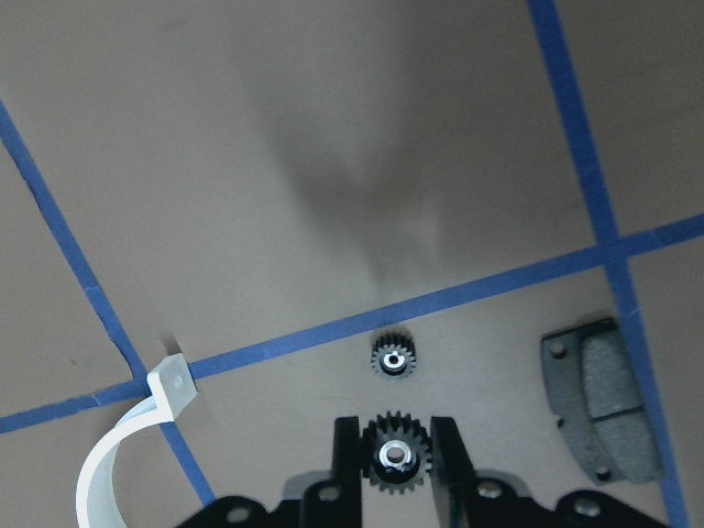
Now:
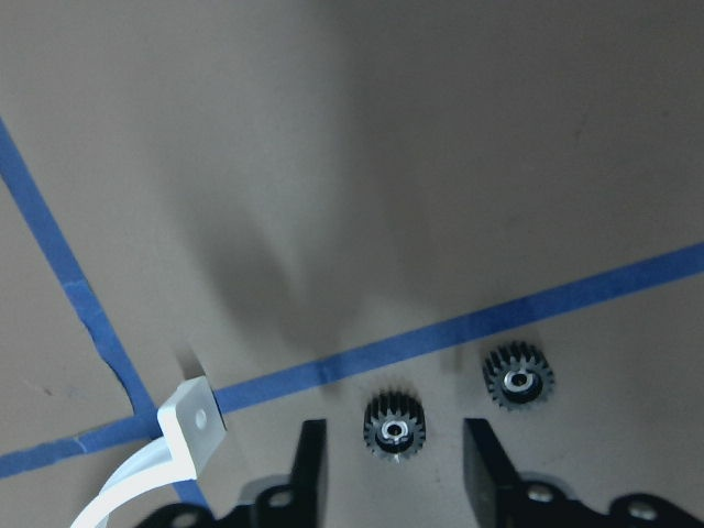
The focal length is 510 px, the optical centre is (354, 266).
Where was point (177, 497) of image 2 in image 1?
[164, 438]
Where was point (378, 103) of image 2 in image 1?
[293, 173]
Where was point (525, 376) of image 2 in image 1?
[399, 357]
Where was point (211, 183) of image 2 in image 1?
[184, 222]
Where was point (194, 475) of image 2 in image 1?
[171, 418]
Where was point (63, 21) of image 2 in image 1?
[83, 116]
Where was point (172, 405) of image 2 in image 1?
[156, 371]
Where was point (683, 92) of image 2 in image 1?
[495, 170]
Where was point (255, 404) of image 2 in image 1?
[217, 373]
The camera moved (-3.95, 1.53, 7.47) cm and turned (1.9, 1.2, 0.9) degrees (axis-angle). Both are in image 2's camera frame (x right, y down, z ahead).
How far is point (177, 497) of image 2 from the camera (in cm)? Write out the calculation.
Match in image 1: (164, 438)
Lens distortion: small
With the camera's turn undone = (164, 438) rotated by (-1.9, -1.2, -0.9) degrees = (152, 462)
Disparity in y = 462 - 497 = -35 px
Pixels from centre = 462 - 266 = 196 px
Depth = (focal length * move down - pixels from centre * move ahead) / disparity = (510 * 1.53 - 196 * 7.47) / (-35) = (780.3 - 1464.12) / (-35) = -683.82 / (-35) = 19.5 cm
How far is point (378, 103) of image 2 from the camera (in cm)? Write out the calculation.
Match in image 1: (293, 173)
Lens distortion: small
With the camera's turn undone = (293, 173) rotated by (-1.9, -1.2, -0.9) degrees = (281, 191)
Disparity in x = 281 - 378 = -97 px
Pixels from centre = 281 - 354 = -73 px
Depth = (focal length * move right - pixels from centre * move ahead) / disparity = (510 * (-3.95) - (-73) * 7.47) / (-97) = (-2014.5 - (-545.31)) / (-97) = -1469.19 / (-97) = 15.1 cm
